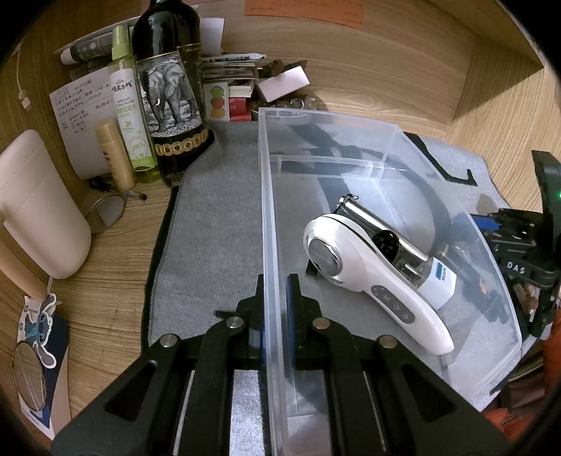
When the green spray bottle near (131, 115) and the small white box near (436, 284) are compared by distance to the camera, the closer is the small white box.
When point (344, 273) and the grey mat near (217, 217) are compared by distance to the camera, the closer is point (344, 273).
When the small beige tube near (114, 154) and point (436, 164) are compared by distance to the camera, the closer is the small beige tube near (114, 154).
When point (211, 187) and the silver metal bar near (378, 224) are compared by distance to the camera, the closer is the silver metal bar near (378, 224).
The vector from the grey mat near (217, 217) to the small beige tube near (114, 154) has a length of 16.5cm.
